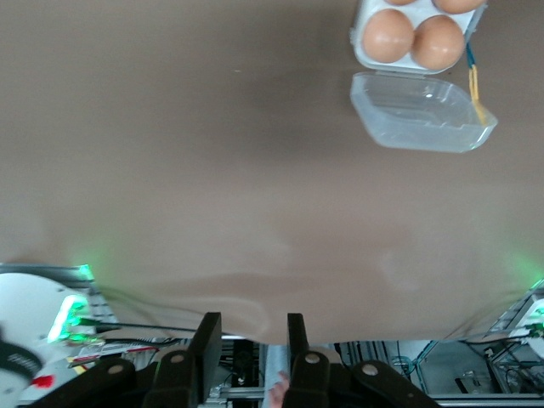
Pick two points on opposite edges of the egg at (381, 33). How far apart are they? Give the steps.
True size ≈ 4.3 cm
Edges: (365, 26), (410, 46)
Size in the image = √((410 − 365)² + (46 − 26)²) = 49 px
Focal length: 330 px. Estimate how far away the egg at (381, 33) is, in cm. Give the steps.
Depth = focal length × true size ÷ size in the image = 330 × 4.3 ÷ 49 = 29.0 cm
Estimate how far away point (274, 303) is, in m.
0.663
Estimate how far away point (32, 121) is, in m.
0.369
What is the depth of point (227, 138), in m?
0.396
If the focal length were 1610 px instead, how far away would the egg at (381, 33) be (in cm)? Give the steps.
Depth = focal length × true size ÷ size in the image = 1610 × 4.3 ÷ 49 = 141.3 cm
